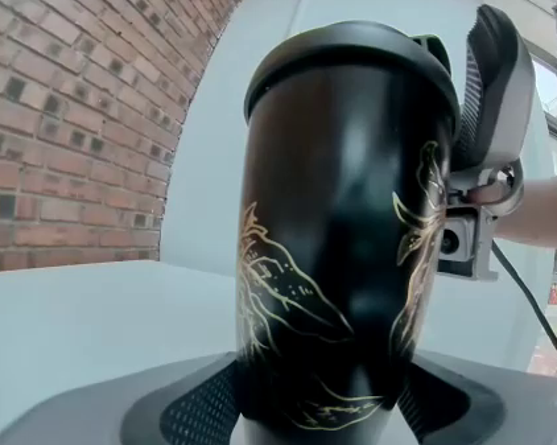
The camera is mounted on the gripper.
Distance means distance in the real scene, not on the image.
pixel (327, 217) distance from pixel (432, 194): 4.2 centimetres
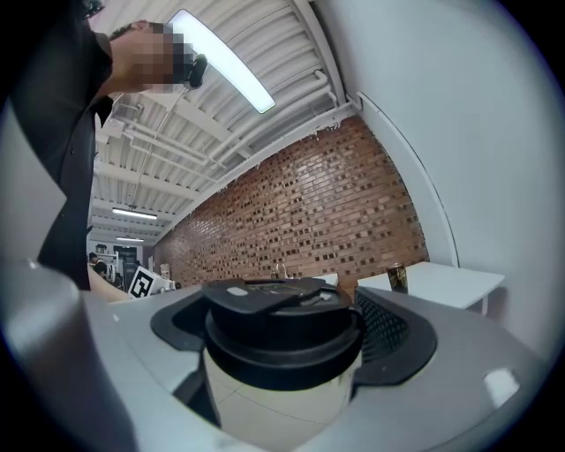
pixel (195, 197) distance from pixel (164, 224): 235.1 centimetres
